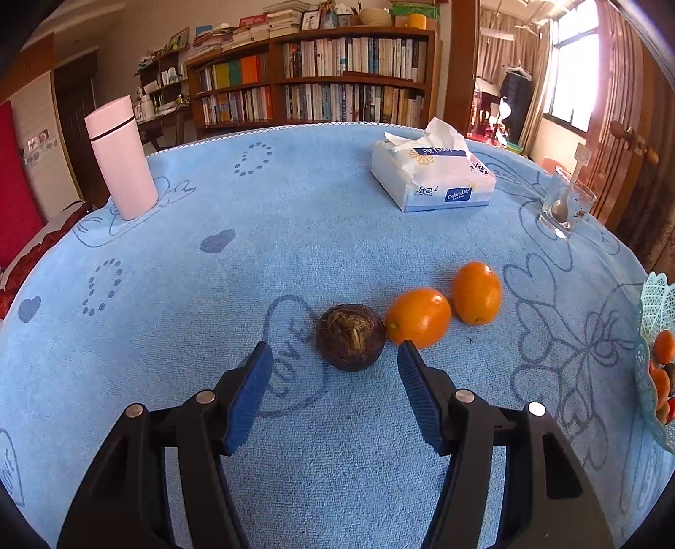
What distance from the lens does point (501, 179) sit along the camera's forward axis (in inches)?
12.43

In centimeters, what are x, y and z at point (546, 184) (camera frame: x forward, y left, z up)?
(31.2, -36.1, 16.1)

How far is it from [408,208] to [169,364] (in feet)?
0.79

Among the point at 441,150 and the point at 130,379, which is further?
the point at 441,150

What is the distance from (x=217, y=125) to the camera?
1.44m

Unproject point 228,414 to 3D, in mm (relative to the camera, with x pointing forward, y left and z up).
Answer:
(67, 33, -42)

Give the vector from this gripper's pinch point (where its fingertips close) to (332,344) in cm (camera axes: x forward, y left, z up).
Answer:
(0.6, 0.1, -0.1)

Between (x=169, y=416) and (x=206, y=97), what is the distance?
2033 millimetres

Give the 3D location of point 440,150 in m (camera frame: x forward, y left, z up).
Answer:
(0.241, -0.115, 0.139)

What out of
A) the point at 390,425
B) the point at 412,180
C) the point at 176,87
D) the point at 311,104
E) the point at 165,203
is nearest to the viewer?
the point at 390,425

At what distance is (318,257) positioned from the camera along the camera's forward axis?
20.0cm

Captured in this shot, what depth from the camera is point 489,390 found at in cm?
12.9

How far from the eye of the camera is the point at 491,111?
2015 mm

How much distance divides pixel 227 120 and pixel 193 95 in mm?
393

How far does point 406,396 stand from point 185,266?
0.19 m

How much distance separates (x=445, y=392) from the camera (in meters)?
0.08

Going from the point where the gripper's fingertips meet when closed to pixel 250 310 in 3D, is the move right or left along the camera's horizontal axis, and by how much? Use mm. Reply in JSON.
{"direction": "left", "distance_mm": 56}

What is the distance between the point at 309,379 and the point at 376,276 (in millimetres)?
88

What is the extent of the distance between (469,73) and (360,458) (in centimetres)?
141.4

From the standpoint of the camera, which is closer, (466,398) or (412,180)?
(466,398)

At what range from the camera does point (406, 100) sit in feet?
3.00

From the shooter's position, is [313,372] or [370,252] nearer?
[313,372]

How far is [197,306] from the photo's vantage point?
16.7 cm

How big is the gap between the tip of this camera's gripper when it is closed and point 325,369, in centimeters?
2.3

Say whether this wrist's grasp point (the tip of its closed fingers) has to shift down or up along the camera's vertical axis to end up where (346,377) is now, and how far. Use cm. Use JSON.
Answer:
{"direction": "down", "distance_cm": 2.2}

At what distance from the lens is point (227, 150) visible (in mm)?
327

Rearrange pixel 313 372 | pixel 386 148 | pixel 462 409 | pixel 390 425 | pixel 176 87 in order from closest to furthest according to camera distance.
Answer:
pixel 462 409 < pixel 390 425 < pixel 313 372 < pixel 386 148 < pixel 176 87
